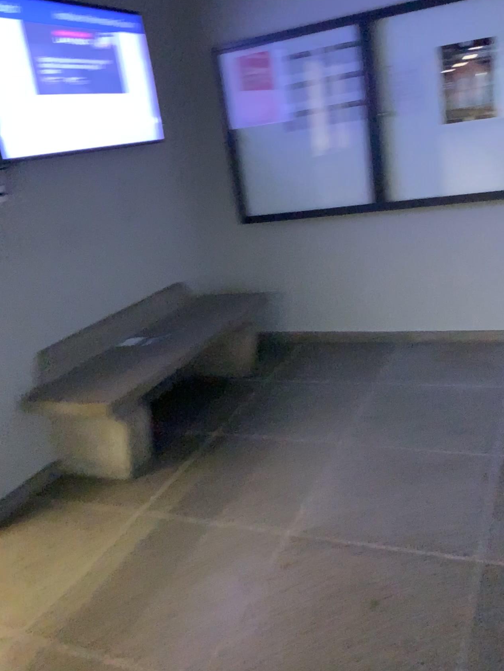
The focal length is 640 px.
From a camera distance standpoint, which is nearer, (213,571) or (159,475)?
(213,571)

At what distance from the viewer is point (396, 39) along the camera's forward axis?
355 cm

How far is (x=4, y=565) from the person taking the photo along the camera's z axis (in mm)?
2497

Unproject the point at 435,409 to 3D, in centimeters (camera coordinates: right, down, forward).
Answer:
(91, 37, 316)

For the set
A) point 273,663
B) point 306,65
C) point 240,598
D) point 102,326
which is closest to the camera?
point 273,663

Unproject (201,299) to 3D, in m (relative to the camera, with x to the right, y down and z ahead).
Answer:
(-0.33, -0.24, 4.18)

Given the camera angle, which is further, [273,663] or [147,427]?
[147,427]

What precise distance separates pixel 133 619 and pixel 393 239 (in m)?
2.74

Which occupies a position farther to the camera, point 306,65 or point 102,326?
point 306,65

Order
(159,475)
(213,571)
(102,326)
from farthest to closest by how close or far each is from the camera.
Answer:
(102,326) > (159,475) > (213,571)

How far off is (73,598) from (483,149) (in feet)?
10.0

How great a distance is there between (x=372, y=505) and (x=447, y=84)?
2.39 m

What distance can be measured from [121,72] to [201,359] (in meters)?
1.71

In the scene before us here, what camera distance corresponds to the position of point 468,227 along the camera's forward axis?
12.4 ft

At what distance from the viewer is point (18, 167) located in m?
3.02

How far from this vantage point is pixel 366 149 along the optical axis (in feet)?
12.5

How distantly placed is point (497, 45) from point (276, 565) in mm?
2888

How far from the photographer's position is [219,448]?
3148mm

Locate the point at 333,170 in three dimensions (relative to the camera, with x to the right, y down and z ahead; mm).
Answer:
(509, -1031, 3927)

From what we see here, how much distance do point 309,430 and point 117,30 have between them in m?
2.38

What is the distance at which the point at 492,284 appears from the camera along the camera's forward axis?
3.80 metres

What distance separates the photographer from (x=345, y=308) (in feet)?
13.9

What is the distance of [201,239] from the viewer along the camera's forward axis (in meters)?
4.36
